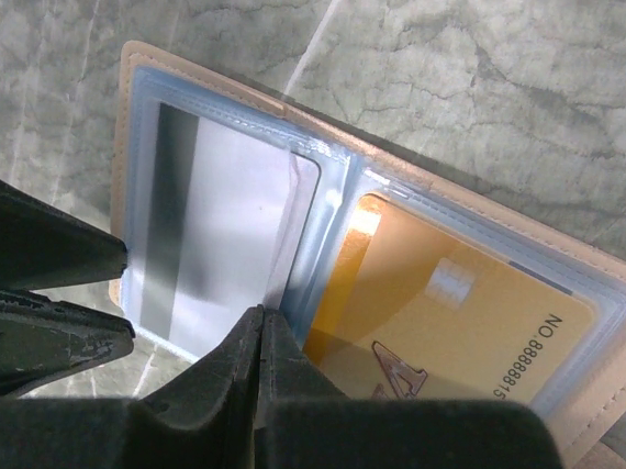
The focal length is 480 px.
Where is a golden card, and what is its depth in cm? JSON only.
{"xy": [443, 324], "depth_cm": 11.0}
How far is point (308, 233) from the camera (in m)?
0.127
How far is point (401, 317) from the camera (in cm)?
11.5
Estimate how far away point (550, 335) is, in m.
0.098
